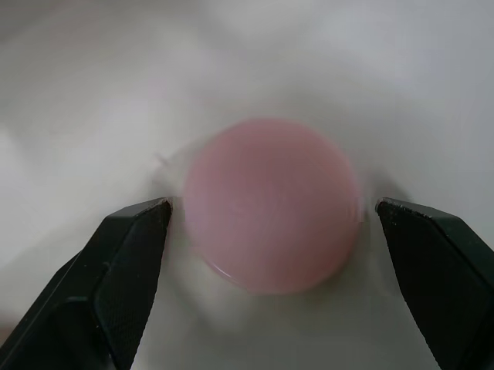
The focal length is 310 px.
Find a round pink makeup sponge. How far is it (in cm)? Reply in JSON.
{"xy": [272, 200], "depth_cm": 8.5}
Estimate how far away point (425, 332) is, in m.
0.071
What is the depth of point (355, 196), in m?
0.087
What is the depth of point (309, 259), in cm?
8.3
